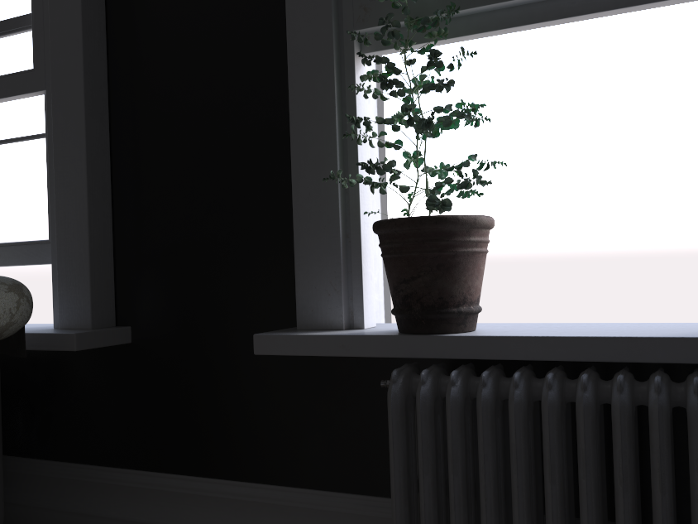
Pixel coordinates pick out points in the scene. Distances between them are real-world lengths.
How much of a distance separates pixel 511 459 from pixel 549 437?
0.12m

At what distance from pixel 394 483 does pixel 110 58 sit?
6.82 feet

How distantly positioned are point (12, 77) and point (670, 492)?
2916 millimetres

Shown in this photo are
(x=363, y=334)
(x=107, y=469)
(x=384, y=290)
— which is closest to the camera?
(x=363, y=334)

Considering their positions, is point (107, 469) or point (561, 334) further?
point (107, 469)

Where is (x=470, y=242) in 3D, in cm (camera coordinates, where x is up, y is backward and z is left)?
(5, -212, -35)

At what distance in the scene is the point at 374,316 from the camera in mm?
2498

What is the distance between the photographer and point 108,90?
3037mm

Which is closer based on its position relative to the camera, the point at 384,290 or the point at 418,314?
the point at 418,314

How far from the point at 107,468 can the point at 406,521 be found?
1515mm

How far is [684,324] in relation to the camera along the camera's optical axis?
7.11 feet

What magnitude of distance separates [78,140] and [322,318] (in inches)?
50.6

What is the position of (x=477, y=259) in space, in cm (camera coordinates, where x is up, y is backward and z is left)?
(1, -215, -38)

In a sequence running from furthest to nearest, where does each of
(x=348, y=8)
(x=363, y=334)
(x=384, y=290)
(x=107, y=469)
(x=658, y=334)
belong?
1. (x=107, y=469)
2. (x=384, y=290)
3. (x=348, y=8)
4. (x=363, y=334)
5. (x=658, y=334)

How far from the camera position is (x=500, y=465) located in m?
2.06

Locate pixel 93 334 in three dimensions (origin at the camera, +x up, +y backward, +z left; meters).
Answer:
(-0.28, -2.81, 0.98)

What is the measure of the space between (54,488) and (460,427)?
202 cm

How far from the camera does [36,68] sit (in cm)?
306

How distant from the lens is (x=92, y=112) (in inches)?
116

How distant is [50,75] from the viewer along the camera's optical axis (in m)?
3.03

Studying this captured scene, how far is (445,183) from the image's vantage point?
7.05ft

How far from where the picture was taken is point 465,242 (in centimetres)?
211
